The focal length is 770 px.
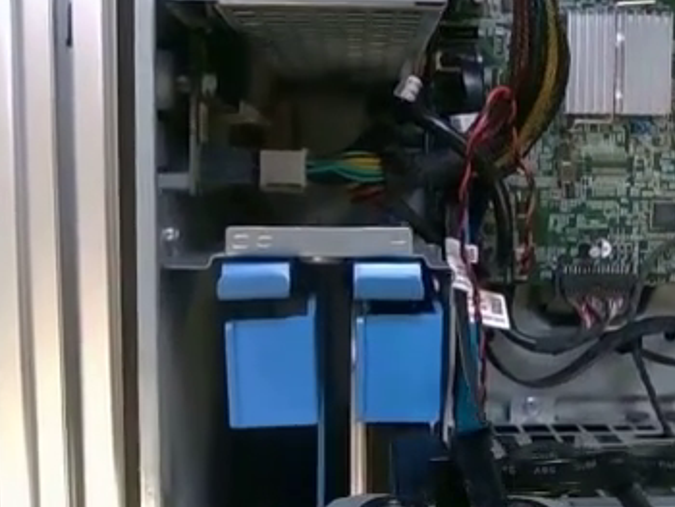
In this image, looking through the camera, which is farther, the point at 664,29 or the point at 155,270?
the point at 664,29

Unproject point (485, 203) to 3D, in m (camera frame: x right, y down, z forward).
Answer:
(0.052, -0.018, 0.267)

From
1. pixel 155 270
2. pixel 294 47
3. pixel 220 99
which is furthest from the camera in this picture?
pixel 294 47

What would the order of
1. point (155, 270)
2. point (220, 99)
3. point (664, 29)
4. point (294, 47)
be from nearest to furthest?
1. point (155, 270)
2. point (220, 99)
3. point (294, 47)
4. point (664, 29)

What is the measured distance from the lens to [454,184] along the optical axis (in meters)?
0.258

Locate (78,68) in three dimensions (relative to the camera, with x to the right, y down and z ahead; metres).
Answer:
(-0.110, -0.079, 0.328)

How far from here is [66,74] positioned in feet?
1.077

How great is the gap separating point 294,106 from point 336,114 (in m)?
0.017

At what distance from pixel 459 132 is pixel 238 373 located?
4.72 inches

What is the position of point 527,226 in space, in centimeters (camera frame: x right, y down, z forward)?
(7.9, -1.1, 31.4)

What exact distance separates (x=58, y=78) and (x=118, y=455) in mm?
166

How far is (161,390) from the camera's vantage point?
6.83 inches

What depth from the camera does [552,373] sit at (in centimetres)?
33.1

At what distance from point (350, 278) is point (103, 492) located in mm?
211

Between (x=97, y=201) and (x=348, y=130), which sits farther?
(x=97, y=201)

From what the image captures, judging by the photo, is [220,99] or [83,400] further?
[83,400]

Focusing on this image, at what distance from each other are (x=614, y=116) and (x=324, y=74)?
0.402ft

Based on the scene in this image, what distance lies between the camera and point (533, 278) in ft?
1.038

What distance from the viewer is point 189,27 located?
7.49 inches

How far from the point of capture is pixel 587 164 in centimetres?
31.2

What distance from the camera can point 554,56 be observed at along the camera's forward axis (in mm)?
243

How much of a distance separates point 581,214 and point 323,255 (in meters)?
0.169

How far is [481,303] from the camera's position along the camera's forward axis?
0.265 metres
